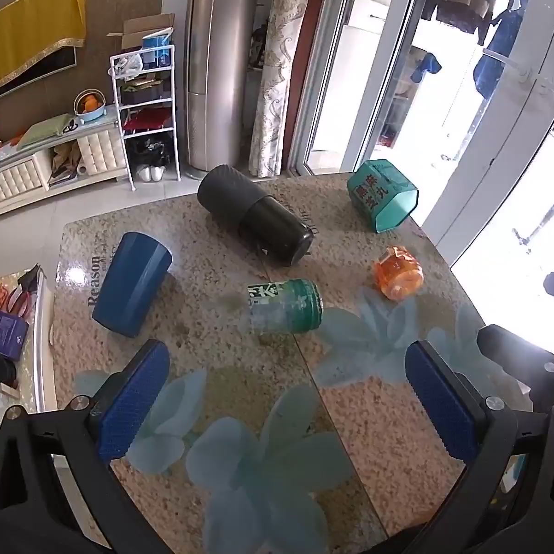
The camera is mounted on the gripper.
The span of the green bottle from edge to edge is 3.2 inches.
Depth comparison of the green bottle and the black flask: the farther is the black flask.
In this image, the depth of the blue cup is roughly 11.4 inches.
As the crow flies, the blue cup at (132,285) to the green bottle at (288,306) is 7.2 inches.
